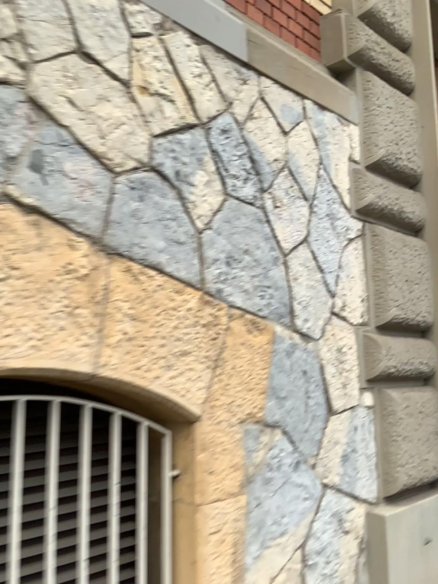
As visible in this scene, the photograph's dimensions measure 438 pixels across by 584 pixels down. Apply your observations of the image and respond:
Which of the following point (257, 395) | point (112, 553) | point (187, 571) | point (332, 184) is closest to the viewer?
point (112, 553)

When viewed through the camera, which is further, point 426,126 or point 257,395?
point 426,126

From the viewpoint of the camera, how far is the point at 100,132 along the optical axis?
6.14ft

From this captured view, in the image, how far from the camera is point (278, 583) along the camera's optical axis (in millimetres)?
2346

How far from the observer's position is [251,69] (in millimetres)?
2522

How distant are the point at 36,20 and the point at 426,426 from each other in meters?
2.52

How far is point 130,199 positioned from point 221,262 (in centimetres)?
44

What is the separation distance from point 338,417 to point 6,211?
5.67 ft

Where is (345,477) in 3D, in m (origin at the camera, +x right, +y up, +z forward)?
(0.52, -0.77, 2.73)

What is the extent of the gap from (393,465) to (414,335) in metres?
0.63

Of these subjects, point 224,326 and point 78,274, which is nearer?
point 78,274

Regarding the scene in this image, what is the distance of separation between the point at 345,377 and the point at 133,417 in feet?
3.67

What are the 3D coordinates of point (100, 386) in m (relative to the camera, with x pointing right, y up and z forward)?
(-0.35, -0.28, 1.90)

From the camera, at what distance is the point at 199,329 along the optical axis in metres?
2.13

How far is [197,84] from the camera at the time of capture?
88.1 inches

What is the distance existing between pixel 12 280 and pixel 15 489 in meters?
0.54

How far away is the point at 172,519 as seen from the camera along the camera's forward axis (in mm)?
2068

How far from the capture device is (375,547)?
2.81m

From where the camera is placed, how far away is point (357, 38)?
126 inches

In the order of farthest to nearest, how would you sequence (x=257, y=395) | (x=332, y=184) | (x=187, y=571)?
(x=332, y=184)
(x=257, y=395)
(x=187, y=571)

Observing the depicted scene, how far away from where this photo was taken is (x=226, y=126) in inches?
92.7

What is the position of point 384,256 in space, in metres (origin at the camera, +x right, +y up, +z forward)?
(0.79, 0.17, 3.07)
